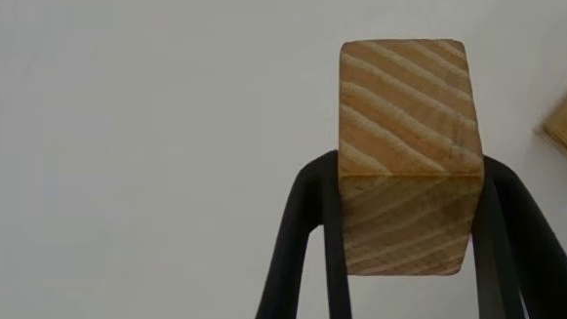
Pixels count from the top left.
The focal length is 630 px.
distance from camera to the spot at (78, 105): 0.365 m
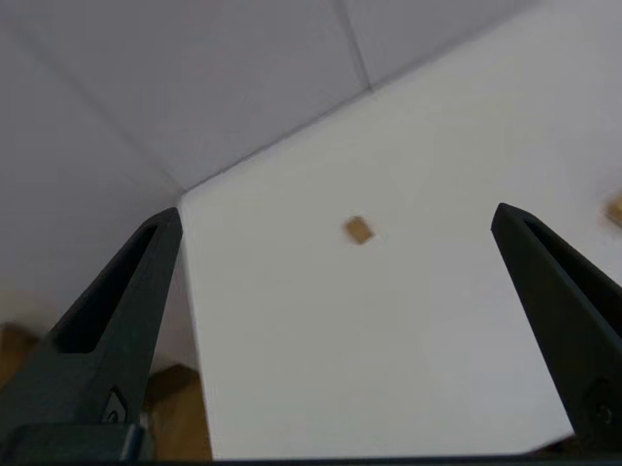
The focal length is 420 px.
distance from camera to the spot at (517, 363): 0.442 m
